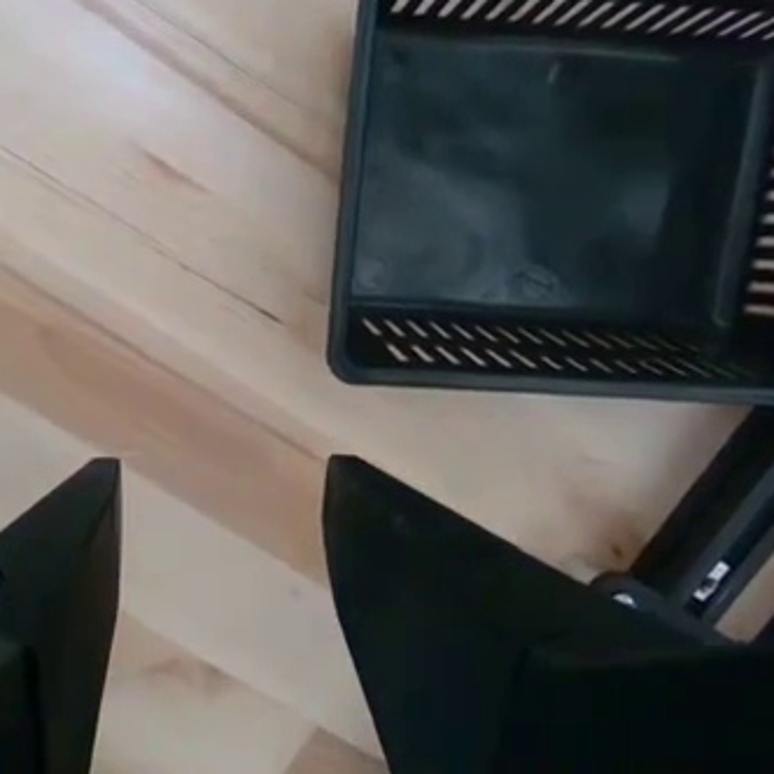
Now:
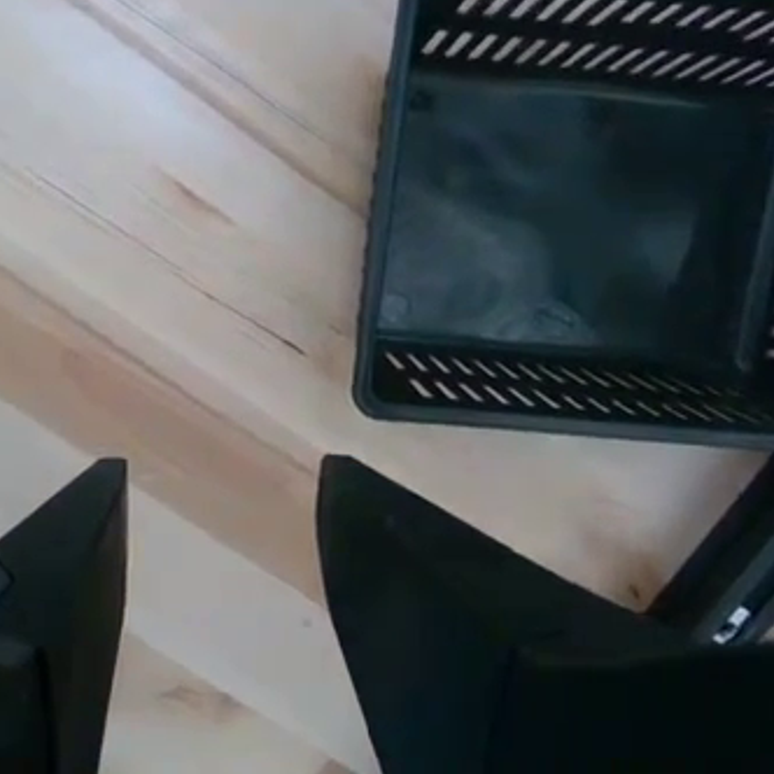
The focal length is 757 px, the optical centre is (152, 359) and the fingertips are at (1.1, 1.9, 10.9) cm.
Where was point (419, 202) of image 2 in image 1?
[391, 167]
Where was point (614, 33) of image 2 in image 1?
out of view
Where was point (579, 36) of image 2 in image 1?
out of view
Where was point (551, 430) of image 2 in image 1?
[529, 390]
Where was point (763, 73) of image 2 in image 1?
[735, 23]
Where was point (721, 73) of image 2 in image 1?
[693, 25]
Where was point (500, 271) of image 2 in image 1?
[477, 235]
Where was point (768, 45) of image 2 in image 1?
out of view
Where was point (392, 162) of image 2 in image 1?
[360, 122]
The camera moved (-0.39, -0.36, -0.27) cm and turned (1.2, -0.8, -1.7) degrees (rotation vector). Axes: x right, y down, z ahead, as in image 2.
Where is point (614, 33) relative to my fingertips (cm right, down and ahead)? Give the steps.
In image 1: out of view, so can't triangulate
Depth by eye ≈ 19.8 cm
Right of the camera ≈ 12.3 cm
Down from the camera ≈ -8.6 cm
From the fingertips = (right, down, depth) − fingertips = (12.3, -8.6, 19.8) − (1.1, 1.9, 10.9) = (11.2, -10.5, 8.9) cm
Would the fingertips close on that exact spot? no
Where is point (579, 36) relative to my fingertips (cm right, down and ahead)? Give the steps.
In image 1: out of view, so can't triangulate
Depth by eye ≈ 20.1 cm
Right of the camera ≈ 11.5 cm
Down from the camera ≈ -8.7 cm
From the fingertips = (right, down, depth) − fingertips = (11.5, -8.7, 20.1) − (1.1, 1.9, 10.9) = (10.4, -10.6, 9.2) cm
Would the fingertips close on that exact spot? no
